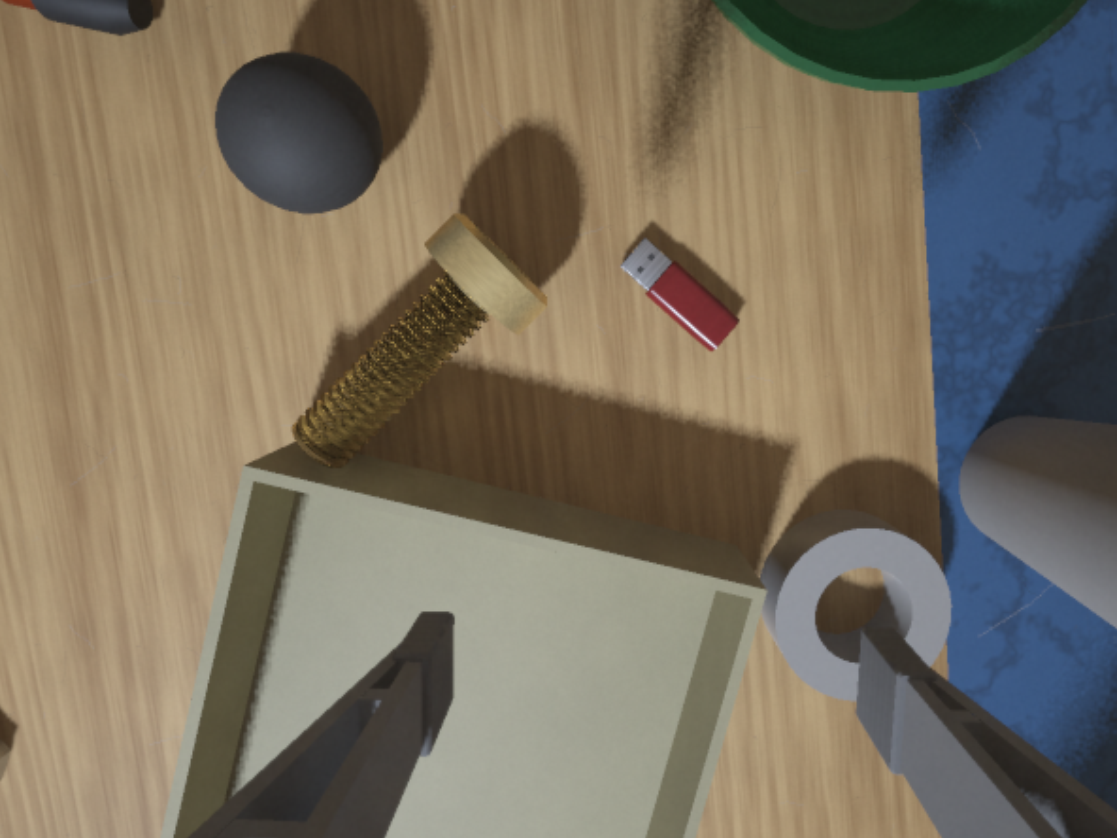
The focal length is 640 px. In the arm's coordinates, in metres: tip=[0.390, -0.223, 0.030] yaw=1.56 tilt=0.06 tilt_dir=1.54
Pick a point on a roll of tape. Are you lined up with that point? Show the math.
Roll of tape: at (834, 553)
Spot straight below the gripper: (617, 495)
Offset right in the image ≈ 0.069 m
Offset up in the image ≈ -0.012 m
Image right, in the arm's axes = (cos(yaw), sin(yaw)) = (cos(1.56), sin(1.56)) = (0.011, 1.000)
Image up, in the arm's axes = (-sin(yaw), cos(yaw)) = (-1.000, 0.011)
Move = offset right × image right + offset up × image up = 0.069 × (0.011, 1.000) + (-0.012) × (-1.000, 0.011) = (0.013, 0.069) m
Target = tip + move = (0.390, -0.223) + (0.013, 0.069) = (0.403, -0.154) m
Distance to move = √(0.013² + 0.069²) = 0.070 m
Lined up (within 0.02 m)? 0.070 ≥ 0.02, so no
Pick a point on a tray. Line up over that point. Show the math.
Tray: at (538, 670)
Spot straight below the gripper: (617, 495)
Offset right in the image ≈ -0.024 m
Offset up in the image ≈ -0.061 m
Image right, in the arm's axes = (cos(yaw), sin(yaw)) = (cos(1.56), sin(1.56)) = (0.011, 1.000)
Image up, in the arm's axes = (-sin(yaw), cos(yaw)) = (-1.000, 0.011)
Move = offset right × image right + offset up × image up = -0.024 × (0.011, 1.000) + (-0.061) × (-1.000, 0.011) = (0.061, -0.025) m
Target = tip + move = (0.390, -0.223) + (0.061, -0.025) = (0.451, -0.248) m
Distance to move = √(0.061² + (-0.025)²) = 0.066 m
Lined up already (within 0.02 m)? 0.066 ≥ 0.02, so no
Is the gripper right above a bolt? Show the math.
Bolt: at (419, 340)
Spot straight below the gripper: (617, 495)
Offset right in the image ≈ -0.060 m
Offset up in the image ≈ 0.051 m
Image right, in the arm's axes = (cos(yaw), sin(yaw)) = (cos(1.56), sin(1.56)) = (0.011, 1.000)
Image up, in the arm's axes = (-sin(yaw), cos(yaw)) = (-1.000, 0.011)
Move = offset right × image right + offset up × image up = -0.060 × (0.011, 1.000) + 0.051 × (-1.000, 0.011) = (-0.052, -0.059) m
Target = tip + move = (0.390, -0.223) + (-0.052, -0.059) = (0.338, -0.282) m
Distance to move = √((-0.052)² + (-0.059)²) = 0.079 m
Lined up (within 0.02 m)? 0.079 ≥ 0.02, so no
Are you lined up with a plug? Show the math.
Plug: at (680, 295)
Spot straight below the gripper: (617, 495)
Offset right in the image ≈ 0.017 m
Offset up in the image ≈ 0.068 m
Image right, in the arm's axes = (cos(yaw), sin(yaw)) = (cos(1.56), sin(1.56)) = (0.011, 1.000)
Image up, in the arm's axes = (-sin(yaw), cos(yaw)) = (-1.000, 0.011)
Move = offset right × image right + offset up × image up = 0.017 × (0.011, 1.000) + 0.068 × (-1.000, 0.011) = (-0.068, 0.018) m
Target = tip + move = (0.390, -0.223) + (-0.068, 0.018) = (0.322, -0.205) m
Distance to move = √((-0.068)² + 0.018²) = 0.070 m
Lined up (within 0.02 m)? 0.070 ≥ 0.02, so no
